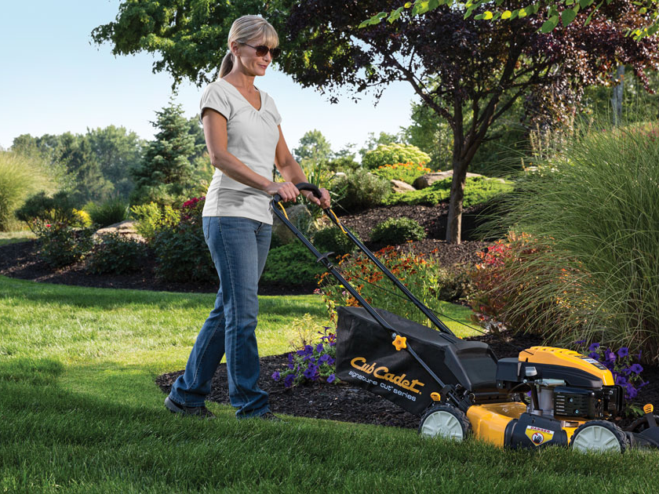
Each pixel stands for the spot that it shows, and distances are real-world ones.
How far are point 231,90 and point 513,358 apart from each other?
1.87 metres

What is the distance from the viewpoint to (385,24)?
32.5ft

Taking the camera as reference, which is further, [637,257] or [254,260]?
[637,257]

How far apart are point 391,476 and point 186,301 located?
6.01 metres

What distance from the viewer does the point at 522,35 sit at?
995 centimetres

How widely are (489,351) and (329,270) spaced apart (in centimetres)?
90

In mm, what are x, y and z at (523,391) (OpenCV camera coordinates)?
(913, 681, 3090)

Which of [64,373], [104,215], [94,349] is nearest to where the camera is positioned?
[64,373]

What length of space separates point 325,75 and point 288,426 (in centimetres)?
890

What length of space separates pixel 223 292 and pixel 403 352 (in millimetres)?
943

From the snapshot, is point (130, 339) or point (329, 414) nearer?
point (329, 414)

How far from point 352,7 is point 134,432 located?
893cm

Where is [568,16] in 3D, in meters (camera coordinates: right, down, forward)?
(1.85, -1.79, 5.11)

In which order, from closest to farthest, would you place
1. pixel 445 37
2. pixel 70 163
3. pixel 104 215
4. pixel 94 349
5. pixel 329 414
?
pixel 329 414 < pixel 94 349 < pixel 445 37 < pixel 104 215 < pixel 70 163

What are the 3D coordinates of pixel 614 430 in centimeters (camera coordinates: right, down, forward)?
(116, 75, 269)

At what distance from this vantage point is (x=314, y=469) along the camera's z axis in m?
2.46

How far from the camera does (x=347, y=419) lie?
3.95m

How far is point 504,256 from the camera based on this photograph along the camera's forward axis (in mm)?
5837

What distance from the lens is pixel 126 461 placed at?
8.18ft

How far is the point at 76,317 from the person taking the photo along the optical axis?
7.19 metres

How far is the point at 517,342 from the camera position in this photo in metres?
5.61

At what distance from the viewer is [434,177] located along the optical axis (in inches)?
751

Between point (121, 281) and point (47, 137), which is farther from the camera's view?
point (47, 137)
